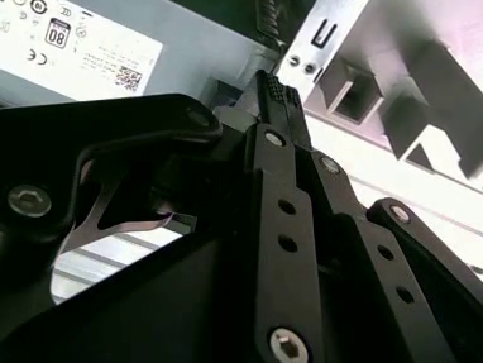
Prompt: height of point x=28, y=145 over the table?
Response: 28 centimeters.

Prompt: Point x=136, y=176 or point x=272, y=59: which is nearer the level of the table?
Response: Point x=272, y=59.

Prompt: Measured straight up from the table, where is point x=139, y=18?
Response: 15 centimeters.

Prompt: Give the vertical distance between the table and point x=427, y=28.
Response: 0 centimeters.

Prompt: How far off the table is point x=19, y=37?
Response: 15 centimeters.

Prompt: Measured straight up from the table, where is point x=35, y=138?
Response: 28 centimeters.

